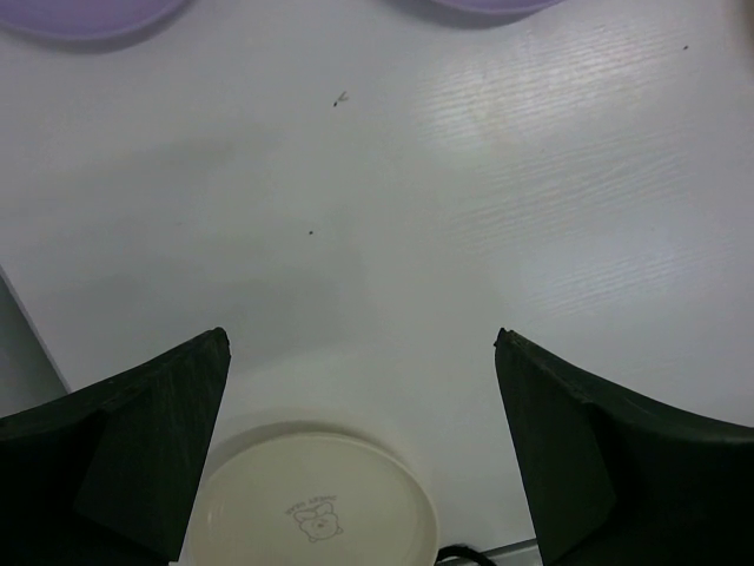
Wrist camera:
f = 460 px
The bear drawing is roughly 3.2 cm across.
